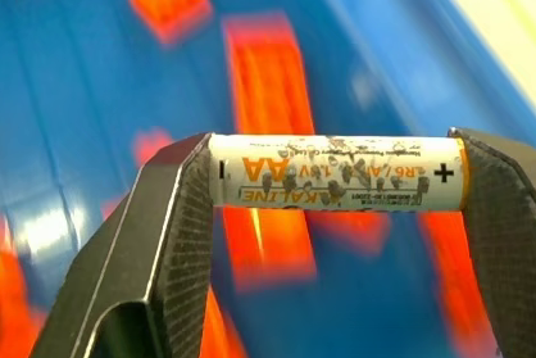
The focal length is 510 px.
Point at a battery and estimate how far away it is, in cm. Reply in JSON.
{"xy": [336, 172], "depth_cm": 9.2}
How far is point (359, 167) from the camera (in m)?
0.09
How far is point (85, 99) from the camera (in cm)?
21.8
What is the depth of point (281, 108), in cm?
21.4
